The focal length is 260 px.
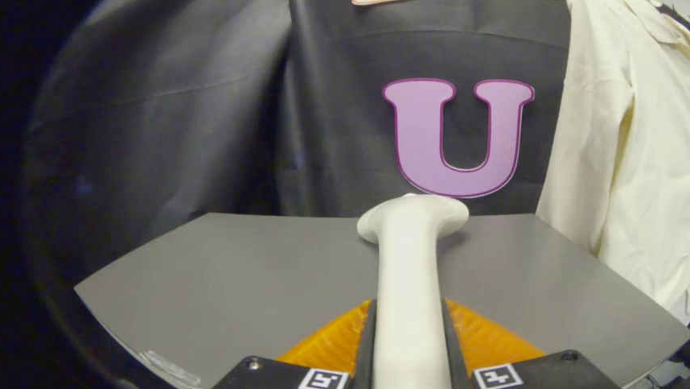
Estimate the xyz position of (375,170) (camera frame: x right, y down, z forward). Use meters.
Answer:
(0.068, -0.063, 0.596)

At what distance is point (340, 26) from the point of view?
1.637ft

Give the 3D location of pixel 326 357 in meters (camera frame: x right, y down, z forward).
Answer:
(-0.013, 0.074, 0.087)

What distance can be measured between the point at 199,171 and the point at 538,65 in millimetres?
711

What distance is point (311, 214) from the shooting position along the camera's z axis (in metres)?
0.576

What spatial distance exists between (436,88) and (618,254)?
0.483 m

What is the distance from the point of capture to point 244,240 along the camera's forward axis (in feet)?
1.006

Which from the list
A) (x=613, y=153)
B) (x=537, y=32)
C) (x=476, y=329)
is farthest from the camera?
(x=537, y=32)

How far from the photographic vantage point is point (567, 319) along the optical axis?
0.338 feet

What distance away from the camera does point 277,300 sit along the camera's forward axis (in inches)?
7.21

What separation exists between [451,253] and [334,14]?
0.634 meters

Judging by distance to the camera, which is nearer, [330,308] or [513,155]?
[330,308]

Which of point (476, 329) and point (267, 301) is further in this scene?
point (267, 301)

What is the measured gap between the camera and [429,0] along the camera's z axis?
0.422 m

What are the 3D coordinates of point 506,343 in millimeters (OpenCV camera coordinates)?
(62, 73, 78)

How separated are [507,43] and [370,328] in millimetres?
626

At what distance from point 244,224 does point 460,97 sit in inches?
19.26

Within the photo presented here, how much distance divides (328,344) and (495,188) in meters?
0.561

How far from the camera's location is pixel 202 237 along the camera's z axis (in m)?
0.319

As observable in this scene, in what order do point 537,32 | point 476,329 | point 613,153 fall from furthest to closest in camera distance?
point 537,32 > point 613,153 > point 476,329

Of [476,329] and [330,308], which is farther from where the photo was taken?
[330,308]

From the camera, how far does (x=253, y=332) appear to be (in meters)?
0.146

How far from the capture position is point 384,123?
1.830 feet
